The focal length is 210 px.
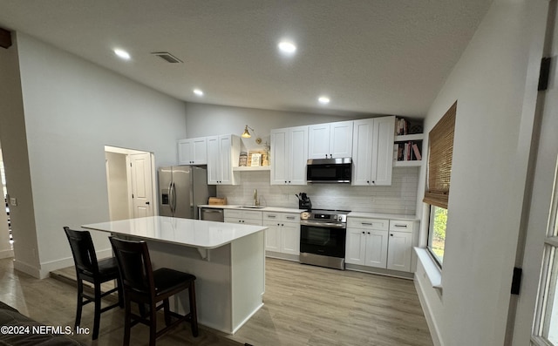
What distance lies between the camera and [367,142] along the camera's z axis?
354 centimetres

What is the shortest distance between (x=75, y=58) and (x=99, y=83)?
0.42 m

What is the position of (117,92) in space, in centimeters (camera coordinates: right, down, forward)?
(-300, -149, 398)

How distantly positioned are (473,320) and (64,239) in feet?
16.2

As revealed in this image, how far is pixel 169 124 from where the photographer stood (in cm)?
506

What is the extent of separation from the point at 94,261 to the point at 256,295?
1605mm

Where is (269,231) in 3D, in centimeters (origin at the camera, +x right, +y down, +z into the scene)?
(-17, 111, 407)

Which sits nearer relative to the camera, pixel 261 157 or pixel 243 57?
pixel 243 57

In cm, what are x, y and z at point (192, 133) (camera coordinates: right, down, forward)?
(-219, -99, 543)

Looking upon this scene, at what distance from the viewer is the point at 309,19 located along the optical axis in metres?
1.57

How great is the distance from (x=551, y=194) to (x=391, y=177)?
282cm

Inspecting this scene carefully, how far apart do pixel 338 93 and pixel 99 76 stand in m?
4.04

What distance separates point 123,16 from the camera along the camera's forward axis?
6.88ft

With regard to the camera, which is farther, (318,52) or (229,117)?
(229,117)

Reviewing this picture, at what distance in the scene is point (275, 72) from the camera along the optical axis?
254cm

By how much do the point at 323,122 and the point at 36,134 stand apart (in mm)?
4490

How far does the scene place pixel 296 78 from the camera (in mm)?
2582

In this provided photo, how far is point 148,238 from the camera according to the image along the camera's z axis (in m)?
1.92

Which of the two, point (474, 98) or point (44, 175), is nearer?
point (474, 98)

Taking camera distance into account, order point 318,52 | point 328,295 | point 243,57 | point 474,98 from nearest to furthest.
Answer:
point 474,98 → point 318,52 → point 243,57 → point 328,295

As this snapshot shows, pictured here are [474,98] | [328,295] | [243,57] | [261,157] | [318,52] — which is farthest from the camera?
[261,157]

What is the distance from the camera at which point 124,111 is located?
411 cm

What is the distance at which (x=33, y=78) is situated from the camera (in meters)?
3.03
